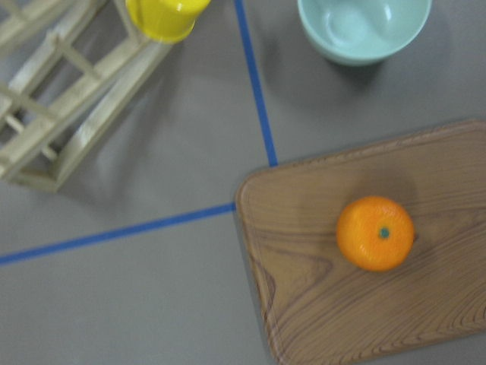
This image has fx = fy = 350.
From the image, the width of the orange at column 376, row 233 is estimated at 7.2 centimeters.
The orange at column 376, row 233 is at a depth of 33.1 centimeters.
